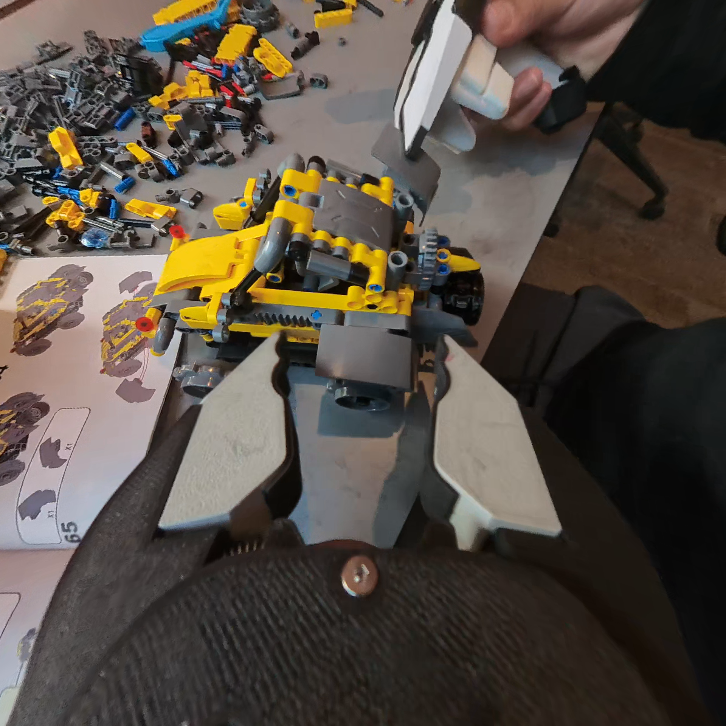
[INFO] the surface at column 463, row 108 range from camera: 21.2 centimetres.
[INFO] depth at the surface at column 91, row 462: 15.6 centimetres.
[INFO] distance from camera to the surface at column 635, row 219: 110.0 centimetres.
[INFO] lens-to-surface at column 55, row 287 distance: 20.6 centimetres.
